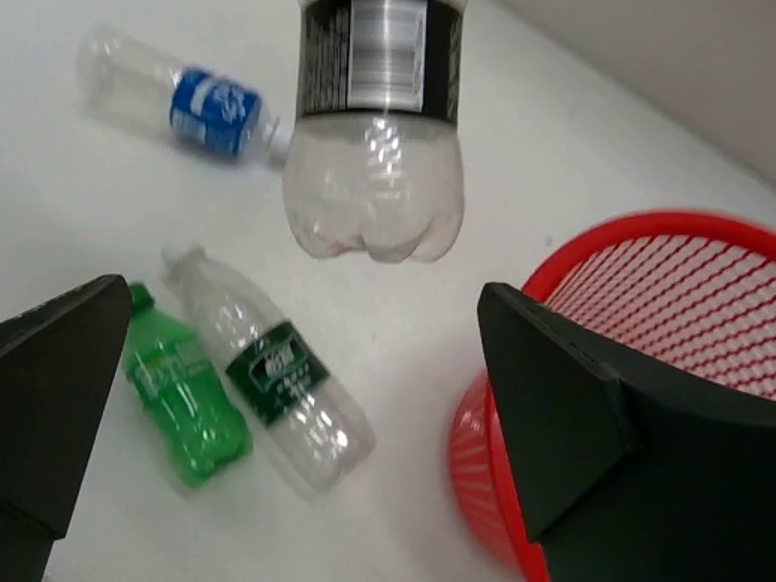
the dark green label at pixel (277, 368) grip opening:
6.0cm
